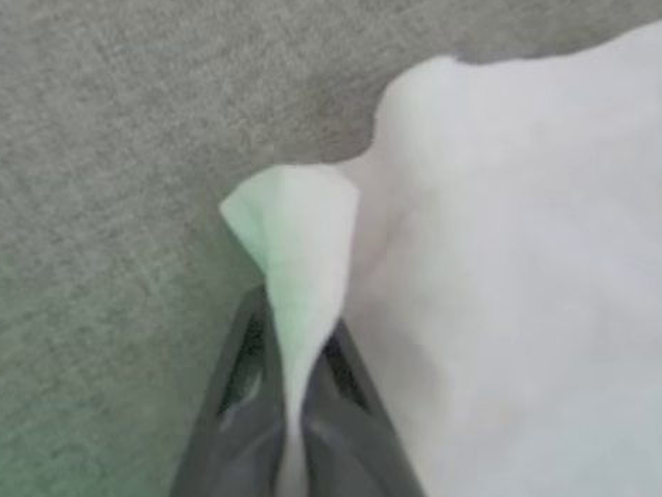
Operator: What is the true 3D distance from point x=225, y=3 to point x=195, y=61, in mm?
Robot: The distance is about 15 millimeters.
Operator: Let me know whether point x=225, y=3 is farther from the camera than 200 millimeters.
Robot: no
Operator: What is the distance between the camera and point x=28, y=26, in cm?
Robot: Its depth is about 11.9 centimeters.
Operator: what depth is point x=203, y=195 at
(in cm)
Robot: Roughly 12.1 centimeters.
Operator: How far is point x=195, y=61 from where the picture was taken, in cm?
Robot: It's about 12.7 centimeters away.
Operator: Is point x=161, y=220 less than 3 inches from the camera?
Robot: no
